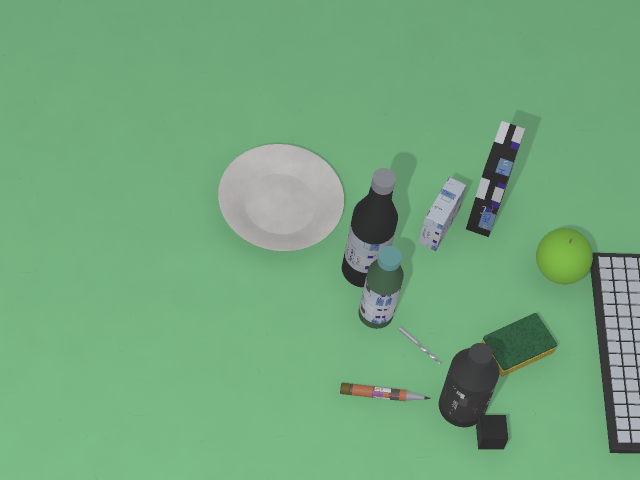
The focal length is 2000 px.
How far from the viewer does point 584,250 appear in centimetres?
272.2

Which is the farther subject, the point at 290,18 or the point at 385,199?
the point at 290,18

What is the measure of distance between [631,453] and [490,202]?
38.6cm

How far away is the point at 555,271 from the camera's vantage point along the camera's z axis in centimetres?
272.1

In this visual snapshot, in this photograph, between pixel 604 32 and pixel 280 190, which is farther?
pixel 604 32

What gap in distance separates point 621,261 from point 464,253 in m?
0.218

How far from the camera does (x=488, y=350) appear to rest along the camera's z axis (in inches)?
99.69

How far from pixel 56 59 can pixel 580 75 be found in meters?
0.767

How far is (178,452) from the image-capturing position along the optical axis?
258.1 centimetres

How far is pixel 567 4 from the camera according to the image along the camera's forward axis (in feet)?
9.920

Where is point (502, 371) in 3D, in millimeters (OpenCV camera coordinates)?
(243, 175, 2671)

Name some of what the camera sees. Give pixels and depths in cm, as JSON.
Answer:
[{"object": "block", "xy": [492, 432], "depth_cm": 260.1}]

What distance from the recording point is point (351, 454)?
8.542 ft

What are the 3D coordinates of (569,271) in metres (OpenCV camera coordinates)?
(0.338, 0.043, 2.717)

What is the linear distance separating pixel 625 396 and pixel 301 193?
1.731ft

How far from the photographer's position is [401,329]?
8.858 feet

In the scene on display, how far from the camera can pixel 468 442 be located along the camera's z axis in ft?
8.625

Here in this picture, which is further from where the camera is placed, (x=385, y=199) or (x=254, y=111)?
(x=254, y=111)
